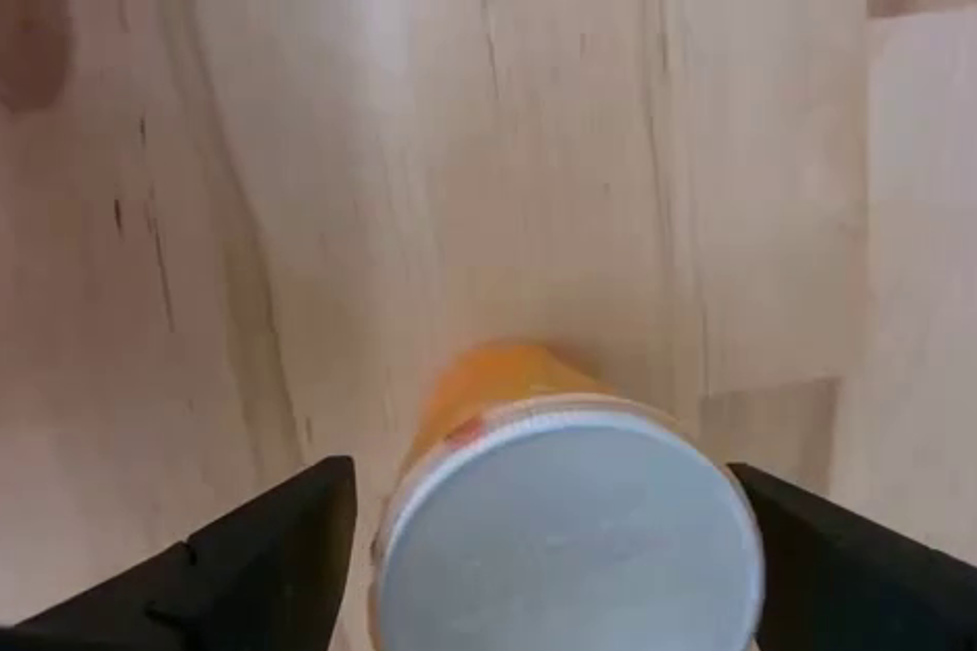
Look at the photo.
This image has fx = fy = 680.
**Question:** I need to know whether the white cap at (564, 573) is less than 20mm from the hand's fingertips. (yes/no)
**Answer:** no

